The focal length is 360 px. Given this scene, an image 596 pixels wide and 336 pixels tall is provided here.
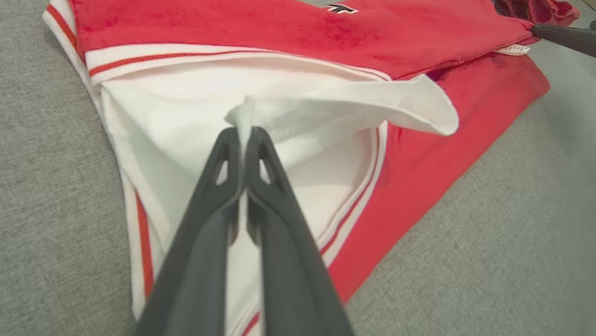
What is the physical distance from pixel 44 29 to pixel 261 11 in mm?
121

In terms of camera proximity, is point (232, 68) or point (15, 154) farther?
point (232, 68)

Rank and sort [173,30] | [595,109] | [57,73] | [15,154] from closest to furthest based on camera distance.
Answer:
[15,154]
[57,73]
[173,30]
[595,109]

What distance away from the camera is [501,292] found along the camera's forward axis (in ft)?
0.783

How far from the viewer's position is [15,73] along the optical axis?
0.138 metres

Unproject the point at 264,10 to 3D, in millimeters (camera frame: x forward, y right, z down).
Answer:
(207, -19, -95)

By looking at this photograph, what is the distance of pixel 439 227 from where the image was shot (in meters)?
0.229

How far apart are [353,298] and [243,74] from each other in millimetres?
122

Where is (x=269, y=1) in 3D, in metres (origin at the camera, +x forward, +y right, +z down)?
(0.212, -0.017, -0.103)

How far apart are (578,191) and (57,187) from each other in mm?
409

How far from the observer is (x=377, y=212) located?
0.665ft

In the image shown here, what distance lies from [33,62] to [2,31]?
0.083 feet

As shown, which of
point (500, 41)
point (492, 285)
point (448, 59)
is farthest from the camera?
point (500, 41)

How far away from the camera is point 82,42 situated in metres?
0.148

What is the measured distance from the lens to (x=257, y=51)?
0.196 metres

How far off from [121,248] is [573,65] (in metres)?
0.616

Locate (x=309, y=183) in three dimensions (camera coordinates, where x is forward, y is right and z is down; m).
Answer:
(0.185, 0.005, 0.007)

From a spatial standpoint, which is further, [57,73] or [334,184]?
[334,184]

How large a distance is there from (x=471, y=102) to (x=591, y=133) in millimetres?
236

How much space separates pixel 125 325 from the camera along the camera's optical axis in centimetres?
12.4

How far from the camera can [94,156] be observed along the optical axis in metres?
0.141

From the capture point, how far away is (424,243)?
217 mm

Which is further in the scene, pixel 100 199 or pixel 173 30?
pixel 173 30
